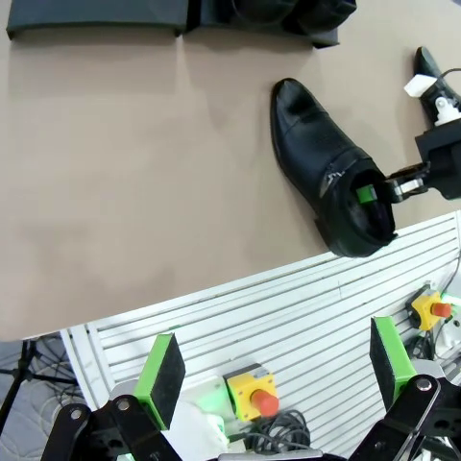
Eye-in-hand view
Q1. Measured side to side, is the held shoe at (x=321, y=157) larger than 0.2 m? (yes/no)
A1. no

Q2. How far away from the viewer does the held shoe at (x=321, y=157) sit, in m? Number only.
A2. 0.438

